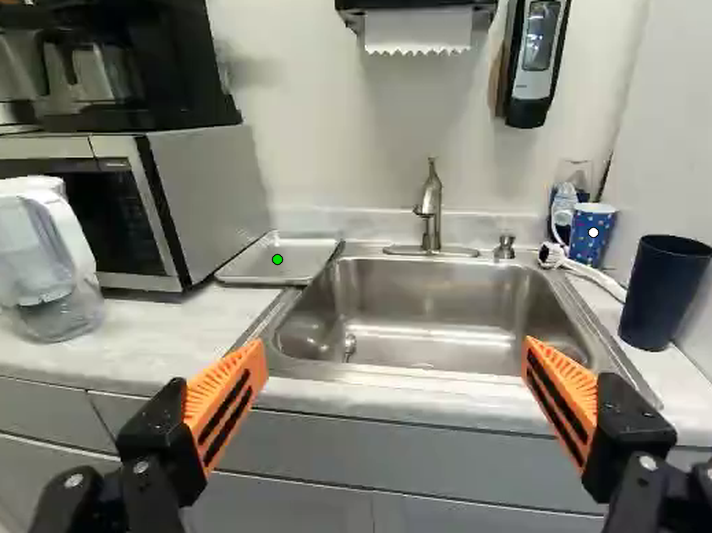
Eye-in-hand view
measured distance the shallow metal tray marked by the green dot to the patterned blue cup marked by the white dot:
29.6 inches
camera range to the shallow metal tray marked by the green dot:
32.9 inches
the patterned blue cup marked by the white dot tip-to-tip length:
5.5 inches
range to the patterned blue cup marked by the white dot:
28.8 inches
